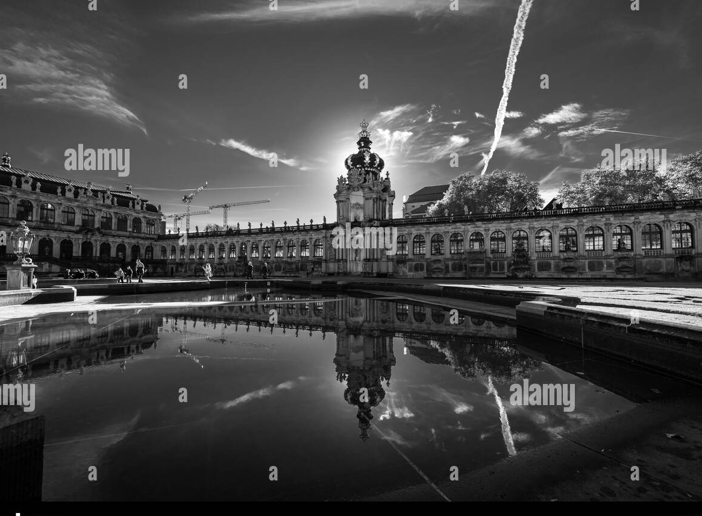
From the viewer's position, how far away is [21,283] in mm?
15816

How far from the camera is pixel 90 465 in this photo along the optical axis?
2.32 meters

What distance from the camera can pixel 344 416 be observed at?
10.5 ft

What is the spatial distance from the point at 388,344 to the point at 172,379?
372cm

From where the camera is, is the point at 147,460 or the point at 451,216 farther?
the point at 451,216

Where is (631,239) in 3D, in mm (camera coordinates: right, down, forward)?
(30830, -1972, 34039)

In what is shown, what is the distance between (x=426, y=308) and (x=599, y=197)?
5076 centimetres

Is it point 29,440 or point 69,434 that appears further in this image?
point 69,434

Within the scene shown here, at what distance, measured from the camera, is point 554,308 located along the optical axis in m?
6.96

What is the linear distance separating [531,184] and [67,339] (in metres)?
60.1

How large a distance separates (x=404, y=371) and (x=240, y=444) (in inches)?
104

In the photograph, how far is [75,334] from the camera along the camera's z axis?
23.0 feet

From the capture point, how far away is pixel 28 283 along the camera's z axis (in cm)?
1635

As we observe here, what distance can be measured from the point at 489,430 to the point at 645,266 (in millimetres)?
42238

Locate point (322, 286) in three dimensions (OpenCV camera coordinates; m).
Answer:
(-1.95, 2.01, 22.85)

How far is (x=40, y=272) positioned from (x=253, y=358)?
52.1m

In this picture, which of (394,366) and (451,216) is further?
(451,216)

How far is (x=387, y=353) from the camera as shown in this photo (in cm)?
566

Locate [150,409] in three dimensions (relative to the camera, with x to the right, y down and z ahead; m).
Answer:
(-2.03, 1.54, 3.34)

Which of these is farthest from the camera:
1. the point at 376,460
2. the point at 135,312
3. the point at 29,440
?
the point at 135,312

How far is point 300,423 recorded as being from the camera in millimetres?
3022

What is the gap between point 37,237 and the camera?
178 feet

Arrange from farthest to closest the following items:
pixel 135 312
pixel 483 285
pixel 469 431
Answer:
pixel 483 285 > pixel 135 312 > pixel 469 431
